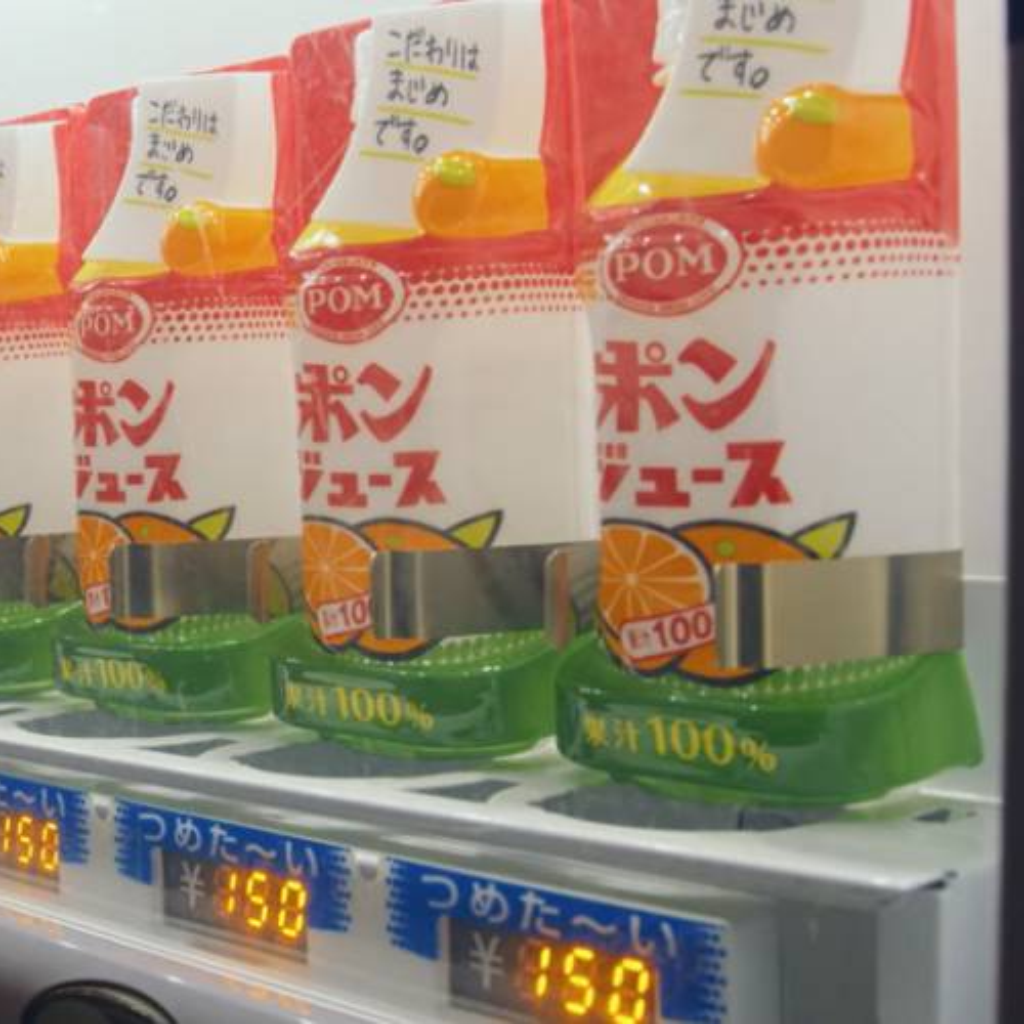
The vector from the pom orange juice carton near (183, 394) to the price display panel near (236, 902) has a length of 0.13 m.
Tip to tip, the pom orange juice carton near (183, 394) measures about 0.15 m.
Along the camera's viewing axis, the illuminated price label near (5, 820) is 0.56 m out.
The distance from the camera to the pom orange juice carton near (183, 394) is 0.56 m.
